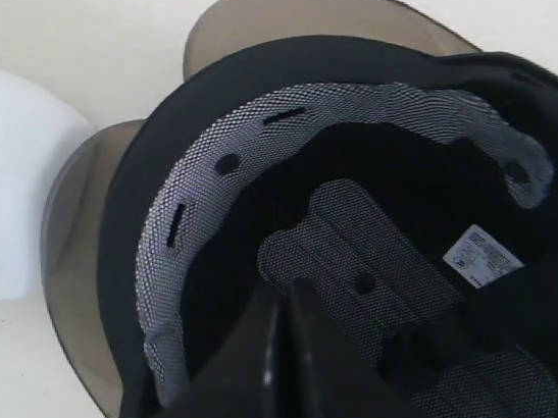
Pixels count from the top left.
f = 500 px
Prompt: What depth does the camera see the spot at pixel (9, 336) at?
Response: roughly 34.2 centimeters

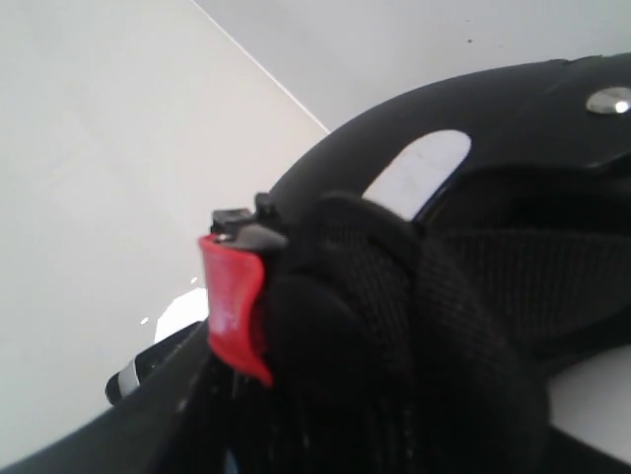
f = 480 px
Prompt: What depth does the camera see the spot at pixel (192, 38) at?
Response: roughly 71.5 centimeters

